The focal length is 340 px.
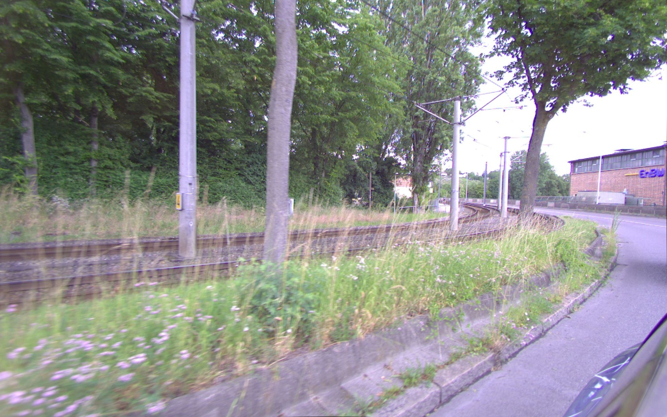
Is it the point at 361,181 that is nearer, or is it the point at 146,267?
the point at 146,267

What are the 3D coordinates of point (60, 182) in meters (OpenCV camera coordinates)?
(-10.54, -0.84, 13.57)

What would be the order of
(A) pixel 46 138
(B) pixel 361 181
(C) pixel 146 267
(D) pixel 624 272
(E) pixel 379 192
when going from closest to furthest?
(C) pixel 146 267, (D) pixel 624 272, (A) pixel 46 138, (B) pixel 361 181, (E) pixel 379 192

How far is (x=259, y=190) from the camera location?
20.0 metres

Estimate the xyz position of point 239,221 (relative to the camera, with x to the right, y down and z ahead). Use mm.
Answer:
(-4103, 743, 15720)

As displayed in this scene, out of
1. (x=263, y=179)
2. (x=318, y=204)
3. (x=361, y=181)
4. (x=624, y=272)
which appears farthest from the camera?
(x=361, y=181)

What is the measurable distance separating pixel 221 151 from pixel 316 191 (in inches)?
272

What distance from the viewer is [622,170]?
177 ft

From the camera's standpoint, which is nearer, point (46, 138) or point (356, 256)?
point (356, 256)

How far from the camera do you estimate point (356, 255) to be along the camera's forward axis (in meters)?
9.92

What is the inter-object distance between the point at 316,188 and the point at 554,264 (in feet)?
61.0

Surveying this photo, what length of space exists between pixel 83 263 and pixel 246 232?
22.6ft

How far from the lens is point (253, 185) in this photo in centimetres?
1951

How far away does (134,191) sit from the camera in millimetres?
15090

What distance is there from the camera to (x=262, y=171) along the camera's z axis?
19.7 m

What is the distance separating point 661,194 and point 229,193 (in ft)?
189

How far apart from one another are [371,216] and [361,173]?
36.8ft

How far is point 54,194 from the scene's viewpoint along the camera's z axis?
1344cm

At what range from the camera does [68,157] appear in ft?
44.4

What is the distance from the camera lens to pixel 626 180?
5313cm

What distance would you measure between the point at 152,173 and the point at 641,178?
2504 inches

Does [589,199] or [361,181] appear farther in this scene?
[589,199]

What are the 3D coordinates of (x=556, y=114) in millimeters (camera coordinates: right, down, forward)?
(5688, -2164, 8649)
